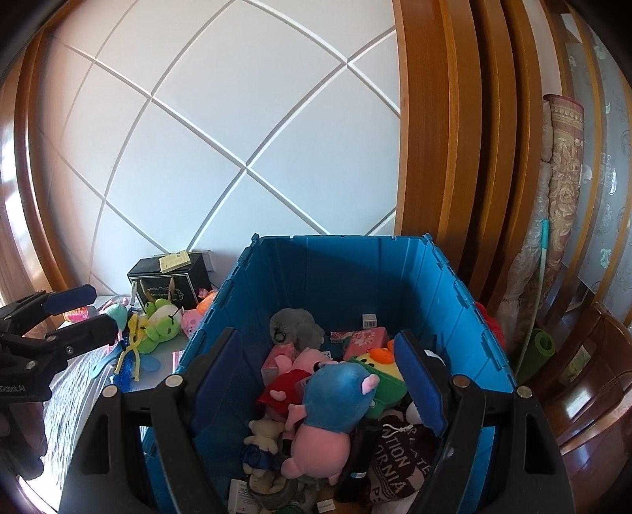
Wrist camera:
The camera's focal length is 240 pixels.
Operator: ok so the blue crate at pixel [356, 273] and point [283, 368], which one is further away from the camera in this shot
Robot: That would be the blue crate at pixel [356, 273].
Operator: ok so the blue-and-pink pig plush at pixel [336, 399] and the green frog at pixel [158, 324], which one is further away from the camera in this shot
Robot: That would be the green frog.
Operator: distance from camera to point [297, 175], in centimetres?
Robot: Its depth is about 66.4 cm.
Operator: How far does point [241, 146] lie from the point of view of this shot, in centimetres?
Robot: It's roughly 60.9 cm from the lens.
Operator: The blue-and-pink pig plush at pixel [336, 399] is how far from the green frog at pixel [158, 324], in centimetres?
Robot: The distance is about 56.1 cm.
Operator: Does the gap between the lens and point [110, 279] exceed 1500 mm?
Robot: no
